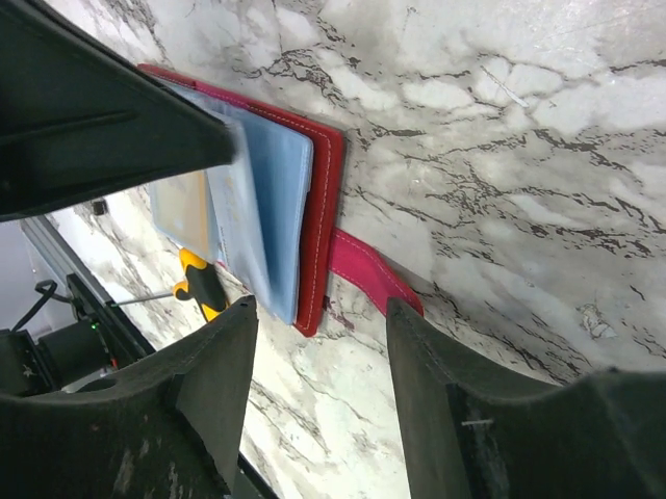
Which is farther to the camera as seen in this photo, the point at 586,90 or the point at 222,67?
the point at 222,67

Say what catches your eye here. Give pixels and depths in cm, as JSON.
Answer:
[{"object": "tabletop", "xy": [500, 156], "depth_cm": 12.3}]

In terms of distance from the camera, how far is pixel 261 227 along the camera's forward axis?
0.635 feet

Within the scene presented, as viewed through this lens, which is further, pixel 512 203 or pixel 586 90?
pixel 512 203

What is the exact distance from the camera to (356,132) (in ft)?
0.511

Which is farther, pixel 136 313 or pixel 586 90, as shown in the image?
pixel 136 313

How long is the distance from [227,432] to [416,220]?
94mm

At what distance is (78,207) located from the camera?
0.418 m

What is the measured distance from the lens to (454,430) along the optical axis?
65 millimetres

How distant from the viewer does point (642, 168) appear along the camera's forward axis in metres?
0.101

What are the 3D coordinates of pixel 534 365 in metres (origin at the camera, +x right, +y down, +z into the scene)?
(0.068, 0.039, 0.138)

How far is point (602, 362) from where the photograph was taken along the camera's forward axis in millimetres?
123

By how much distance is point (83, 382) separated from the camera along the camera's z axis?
463 mm

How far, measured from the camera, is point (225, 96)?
0.644ft

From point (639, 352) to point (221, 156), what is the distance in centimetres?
15.2

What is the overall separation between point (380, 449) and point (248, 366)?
112 mm

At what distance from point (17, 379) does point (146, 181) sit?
0.373 meters

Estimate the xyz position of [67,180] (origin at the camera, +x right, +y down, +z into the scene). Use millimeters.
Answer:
(-92, -25, 138)
